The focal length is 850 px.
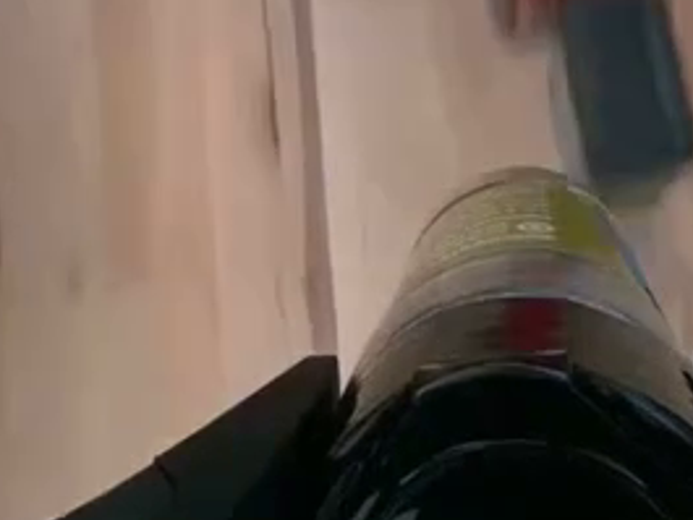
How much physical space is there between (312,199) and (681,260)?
0.138 meters

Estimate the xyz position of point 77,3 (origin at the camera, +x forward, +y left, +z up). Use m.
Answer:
(0.351, 0.106, 0.103)

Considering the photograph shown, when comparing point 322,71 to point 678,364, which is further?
point 322,71

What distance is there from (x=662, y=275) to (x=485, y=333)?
238 mm

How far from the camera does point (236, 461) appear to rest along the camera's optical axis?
76 millimetres

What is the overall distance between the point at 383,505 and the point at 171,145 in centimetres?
28.0

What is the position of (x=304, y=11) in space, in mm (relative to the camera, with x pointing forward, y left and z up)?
(331, 15, 96)

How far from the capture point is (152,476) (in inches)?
2.90

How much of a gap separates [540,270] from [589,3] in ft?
0.516

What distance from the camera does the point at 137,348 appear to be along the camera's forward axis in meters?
0.333

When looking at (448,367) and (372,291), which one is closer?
(448,367)

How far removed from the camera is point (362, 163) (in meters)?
0.321

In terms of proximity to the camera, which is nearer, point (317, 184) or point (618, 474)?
point (618, 474)

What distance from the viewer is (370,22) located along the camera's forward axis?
1.066ft

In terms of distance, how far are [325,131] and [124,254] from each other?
9.1 centimetres

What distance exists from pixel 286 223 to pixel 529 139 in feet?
0.317

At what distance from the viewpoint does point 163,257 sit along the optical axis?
0.334m

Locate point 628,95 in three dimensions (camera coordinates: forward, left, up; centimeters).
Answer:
(22.3, -7.7, 4.5)

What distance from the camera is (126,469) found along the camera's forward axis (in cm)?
33.0

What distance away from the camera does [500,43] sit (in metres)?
0.314

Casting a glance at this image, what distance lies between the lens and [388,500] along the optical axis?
0.243 ft
